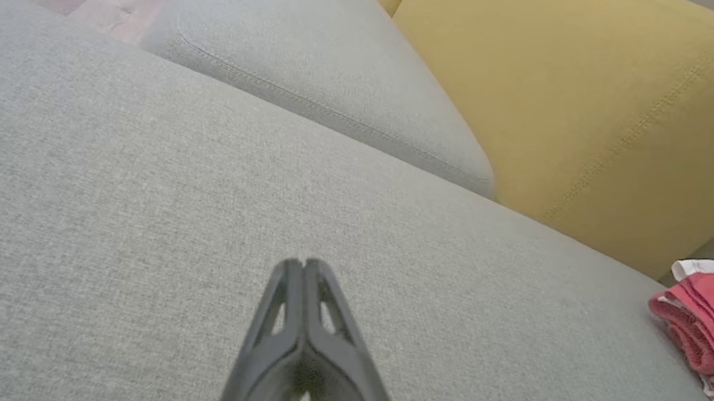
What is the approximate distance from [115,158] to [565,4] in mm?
875

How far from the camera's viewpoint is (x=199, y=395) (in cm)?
17.2

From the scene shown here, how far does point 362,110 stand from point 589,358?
42.0 centimetres

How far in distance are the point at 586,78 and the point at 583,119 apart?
0.07m

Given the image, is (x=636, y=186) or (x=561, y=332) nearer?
(x=561, y=332)

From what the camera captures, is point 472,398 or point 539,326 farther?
point 539,326

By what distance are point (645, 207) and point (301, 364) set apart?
0.78 m

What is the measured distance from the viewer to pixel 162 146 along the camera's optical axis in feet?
0.91

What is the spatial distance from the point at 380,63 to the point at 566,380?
60.1 cm

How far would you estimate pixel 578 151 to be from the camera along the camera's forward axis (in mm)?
729

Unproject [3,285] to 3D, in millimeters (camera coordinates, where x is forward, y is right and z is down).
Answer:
(160, -134, 32)

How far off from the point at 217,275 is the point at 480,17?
105.1 cm

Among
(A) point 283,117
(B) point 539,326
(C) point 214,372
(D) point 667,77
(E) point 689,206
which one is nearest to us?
(C) point 214,372

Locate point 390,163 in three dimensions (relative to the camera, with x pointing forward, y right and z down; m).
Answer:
(0.472, 0.032, -0.036)

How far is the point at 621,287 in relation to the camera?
51.9 centimetres

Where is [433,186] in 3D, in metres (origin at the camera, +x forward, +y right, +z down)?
(0.472, 0.073, -0.013)

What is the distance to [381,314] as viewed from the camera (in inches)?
10.32

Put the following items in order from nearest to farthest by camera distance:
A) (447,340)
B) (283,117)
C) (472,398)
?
(472,398)
(447,340)
(283,117)

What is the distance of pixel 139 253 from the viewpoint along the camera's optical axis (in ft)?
0.67

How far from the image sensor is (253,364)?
72 millimetres

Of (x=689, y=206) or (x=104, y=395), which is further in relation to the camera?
(x=689, y=206)

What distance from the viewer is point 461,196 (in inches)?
19.40

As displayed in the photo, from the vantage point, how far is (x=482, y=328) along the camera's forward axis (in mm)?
301
